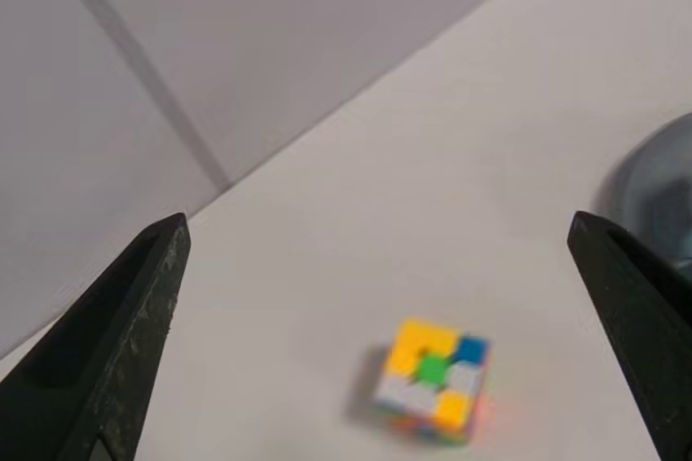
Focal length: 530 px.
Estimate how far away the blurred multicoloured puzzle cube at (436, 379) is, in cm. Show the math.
Actual size ≈ 5.9 cm
Edges: (384, 362), (480, 394)
Size in pixels = √((480 - 384)² + (394 - 362)²) = 101 px
Depth = focal length · actual size / size in pixels = 530 · 5.9 / 101 = 31.0 cm
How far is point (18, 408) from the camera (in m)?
0.070
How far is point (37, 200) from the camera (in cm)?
41.3
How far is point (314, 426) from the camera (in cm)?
37.4
